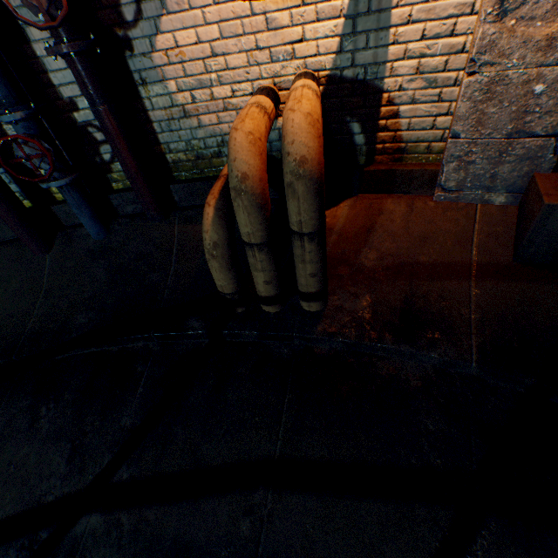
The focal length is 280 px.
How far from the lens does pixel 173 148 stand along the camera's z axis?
2.63 meters

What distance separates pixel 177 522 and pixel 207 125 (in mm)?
2801

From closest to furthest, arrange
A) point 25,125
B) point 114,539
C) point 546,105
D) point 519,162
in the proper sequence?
point 114,539, point 546,105, point 519,162, point 25,125

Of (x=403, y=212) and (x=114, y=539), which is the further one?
(x=403, y=212)

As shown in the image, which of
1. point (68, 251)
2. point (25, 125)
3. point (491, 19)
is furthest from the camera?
point (68, 251)

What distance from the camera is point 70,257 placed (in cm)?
280

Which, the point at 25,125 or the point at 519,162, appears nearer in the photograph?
the point at 519,162

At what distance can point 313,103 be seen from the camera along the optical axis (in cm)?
146

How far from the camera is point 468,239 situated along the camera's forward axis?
2.17m

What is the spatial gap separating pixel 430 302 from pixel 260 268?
1230 millimetres

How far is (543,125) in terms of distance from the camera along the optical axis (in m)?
1.77

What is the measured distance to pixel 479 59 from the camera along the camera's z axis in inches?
66.2

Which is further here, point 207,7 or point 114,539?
point 207,7

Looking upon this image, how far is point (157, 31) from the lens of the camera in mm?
2057

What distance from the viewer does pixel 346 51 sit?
78.0 inches

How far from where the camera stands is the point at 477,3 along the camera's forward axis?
1.66 meters

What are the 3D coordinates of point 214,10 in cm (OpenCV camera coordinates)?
(-46, -188, 196)

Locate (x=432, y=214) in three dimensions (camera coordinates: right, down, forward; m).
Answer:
(1.26, -0.54, 2.30)

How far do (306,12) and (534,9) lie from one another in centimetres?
129

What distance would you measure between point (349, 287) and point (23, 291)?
3034 mm

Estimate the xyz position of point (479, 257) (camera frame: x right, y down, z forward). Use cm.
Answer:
(150, -16, 209)

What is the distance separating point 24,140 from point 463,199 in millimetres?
3441

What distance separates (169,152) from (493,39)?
2507 millimetres
